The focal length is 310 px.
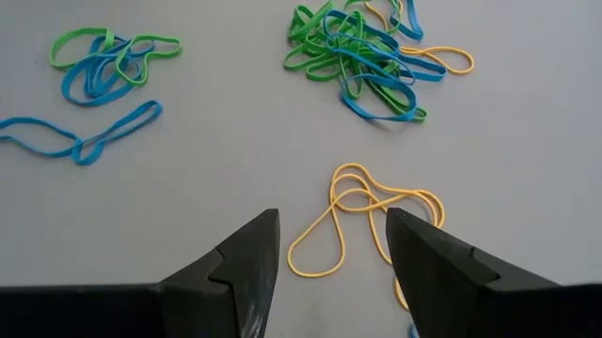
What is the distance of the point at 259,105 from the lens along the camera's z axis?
0.263m

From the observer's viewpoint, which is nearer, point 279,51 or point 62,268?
point 62,268

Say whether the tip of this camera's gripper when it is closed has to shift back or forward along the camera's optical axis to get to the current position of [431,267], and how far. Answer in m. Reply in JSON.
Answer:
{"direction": "back", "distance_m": 0.034}

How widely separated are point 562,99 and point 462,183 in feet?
0.425

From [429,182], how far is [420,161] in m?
0.018

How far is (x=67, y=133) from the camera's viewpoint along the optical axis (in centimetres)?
25.1

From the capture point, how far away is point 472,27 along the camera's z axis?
301 mm

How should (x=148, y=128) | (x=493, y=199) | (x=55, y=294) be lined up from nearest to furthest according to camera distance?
(x=55, y=294)
(x=493, y=199)
(x=148, y=128)

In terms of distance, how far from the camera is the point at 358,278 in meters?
0.201

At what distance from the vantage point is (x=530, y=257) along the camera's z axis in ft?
0.672

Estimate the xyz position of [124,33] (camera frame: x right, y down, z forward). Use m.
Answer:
(-0.182, -0.138, 0.303)

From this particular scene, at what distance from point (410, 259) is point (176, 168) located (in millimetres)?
202

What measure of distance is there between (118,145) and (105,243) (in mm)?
81

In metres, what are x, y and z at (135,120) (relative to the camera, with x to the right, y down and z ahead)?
(-0.145, -0.043, 0.258)

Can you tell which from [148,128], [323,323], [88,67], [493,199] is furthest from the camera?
[88,67]

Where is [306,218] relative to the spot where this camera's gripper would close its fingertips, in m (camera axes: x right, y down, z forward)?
(-0.010, 0.016, 0.110)

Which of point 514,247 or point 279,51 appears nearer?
point 514,247

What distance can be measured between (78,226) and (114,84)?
131 millimetres

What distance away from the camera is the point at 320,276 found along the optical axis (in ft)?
0.661

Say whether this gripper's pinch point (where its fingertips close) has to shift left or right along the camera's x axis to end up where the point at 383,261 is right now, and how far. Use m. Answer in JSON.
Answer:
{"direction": "right", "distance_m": 0.042}

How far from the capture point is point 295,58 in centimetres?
28.6

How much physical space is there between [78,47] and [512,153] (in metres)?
0.405

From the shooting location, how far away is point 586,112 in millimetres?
255

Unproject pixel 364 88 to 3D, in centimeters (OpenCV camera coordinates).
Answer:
(5.2, -7.3, 27.0)

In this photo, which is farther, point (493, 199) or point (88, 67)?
point (88, 67)

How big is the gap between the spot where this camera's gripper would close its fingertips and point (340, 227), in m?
0.110

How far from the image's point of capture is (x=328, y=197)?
226 millimetres
